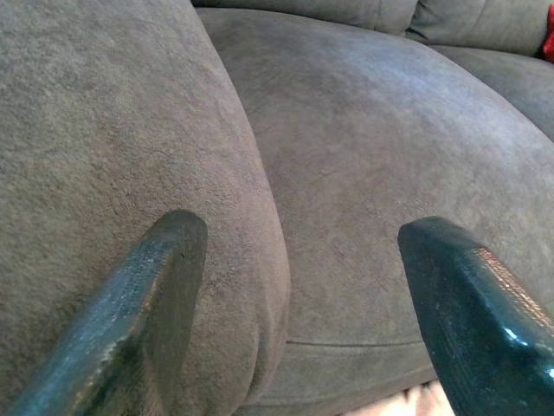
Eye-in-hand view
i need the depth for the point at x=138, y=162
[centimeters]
approximately 10.0 centimeters
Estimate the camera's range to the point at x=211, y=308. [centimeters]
approximately 10.5 centimeters
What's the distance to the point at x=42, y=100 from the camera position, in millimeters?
approximately 89 millimeters
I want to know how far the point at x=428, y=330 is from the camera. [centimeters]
approximately 8.4 centimeters
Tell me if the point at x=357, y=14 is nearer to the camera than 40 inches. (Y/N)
Y
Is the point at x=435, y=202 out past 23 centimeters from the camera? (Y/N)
Y
